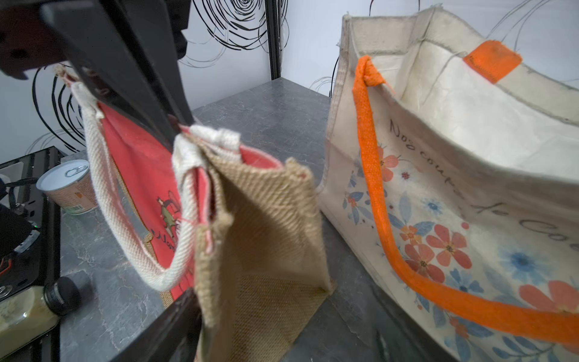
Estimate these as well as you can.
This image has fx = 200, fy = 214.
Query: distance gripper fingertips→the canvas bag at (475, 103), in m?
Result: 0.268
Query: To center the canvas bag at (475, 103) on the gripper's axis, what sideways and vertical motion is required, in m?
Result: 0.202 to the right, 0.060 up
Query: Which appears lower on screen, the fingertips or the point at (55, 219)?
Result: the fingertips
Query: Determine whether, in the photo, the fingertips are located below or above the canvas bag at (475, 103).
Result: below
